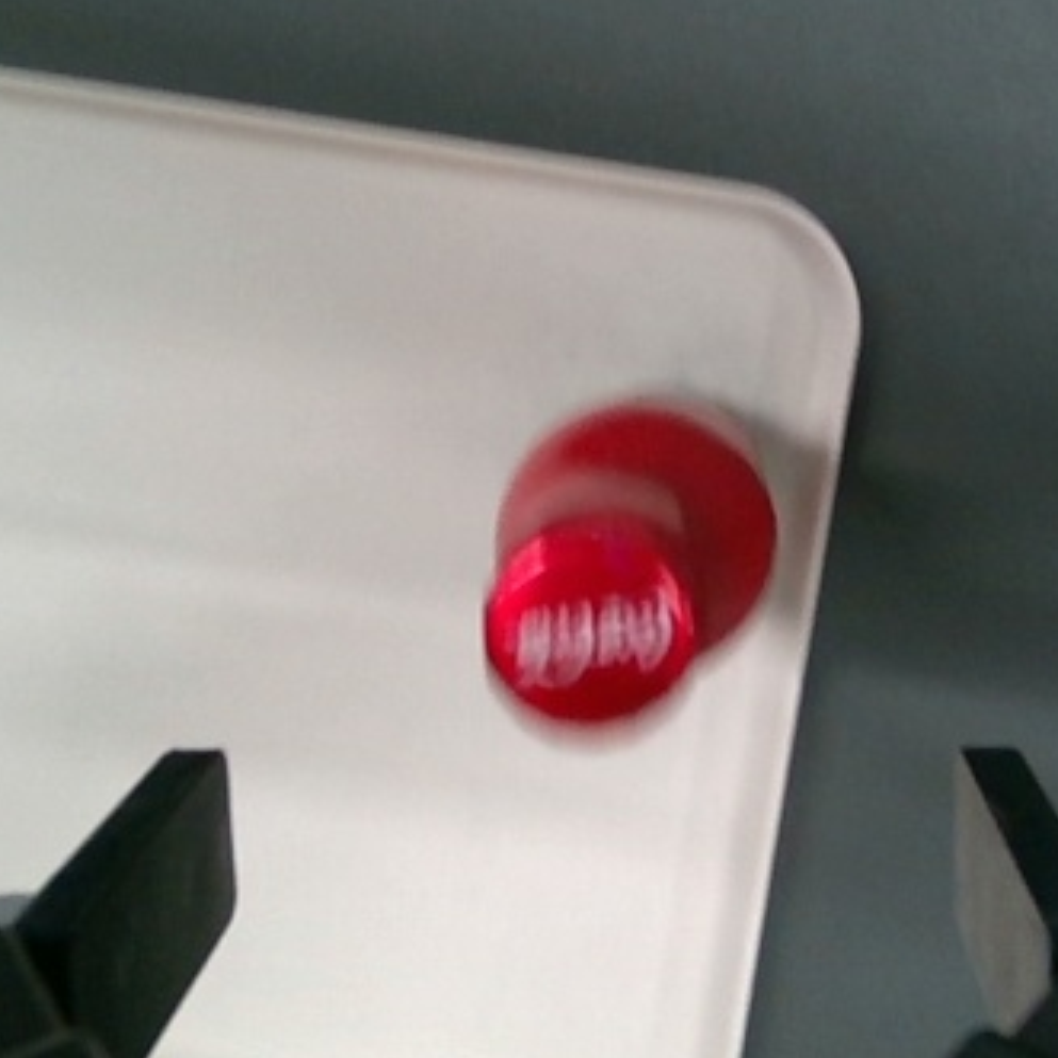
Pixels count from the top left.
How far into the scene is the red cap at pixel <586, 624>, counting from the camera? 14.9 cm
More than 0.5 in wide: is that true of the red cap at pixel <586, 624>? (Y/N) Y
